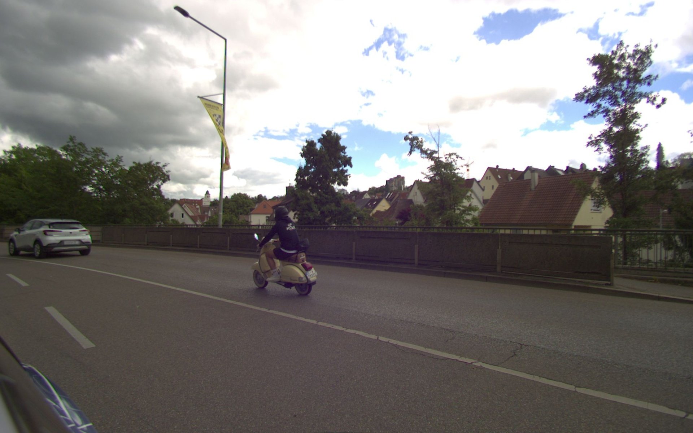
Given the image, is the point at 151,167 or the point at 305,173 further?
the point at 151,167

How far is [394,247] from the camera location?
1009 centimetres

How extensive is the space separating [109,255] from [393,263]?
13.1 meters

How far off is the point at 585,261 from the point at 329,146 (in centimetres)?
1688

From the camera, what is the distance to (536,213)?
36256 mm

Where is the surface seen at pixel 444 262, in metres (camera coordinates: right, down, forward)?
(2.61, 1.17, 9.13)

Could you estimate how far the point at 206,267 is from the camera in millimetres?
11535

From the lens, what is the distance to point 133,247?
59.7 feet

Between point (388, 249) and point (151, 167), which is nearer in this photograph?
point (388, 249)

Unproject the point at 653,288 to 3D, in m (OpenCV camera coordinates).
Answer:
(5.83, 1.33, 6.73)

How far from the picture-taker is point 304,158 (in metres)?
23.3

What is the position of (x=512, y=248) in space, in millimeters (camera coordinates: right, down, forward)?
(3859, 735, 8105)

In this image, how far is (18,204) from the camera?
30322mm

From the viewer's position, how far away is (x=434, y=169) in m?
17.7

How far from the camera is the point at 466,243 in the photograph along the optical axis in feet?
28.8

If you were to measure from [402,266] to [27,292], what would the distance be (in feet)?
28.4

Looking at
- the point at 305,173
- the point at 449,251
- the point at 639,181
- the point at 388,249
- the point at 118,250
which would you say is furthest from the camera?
the point at 305,173

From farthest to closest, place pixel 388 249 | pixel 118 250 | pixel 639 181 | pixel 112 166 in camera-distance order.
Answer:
1. pixel 112 166
2. pixel 118 250
3. pixel 639 181
4. pixel 388 249

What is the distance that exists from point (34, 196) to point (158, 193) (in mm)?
10446

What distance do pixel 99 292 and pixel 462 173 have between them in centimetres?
1628

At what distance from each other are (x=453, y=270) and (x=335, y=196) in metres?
13.3

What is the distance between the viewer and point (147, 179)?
30987 mm

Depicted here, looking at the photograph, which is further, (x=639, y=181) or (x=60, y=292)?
(x=639, y=181)
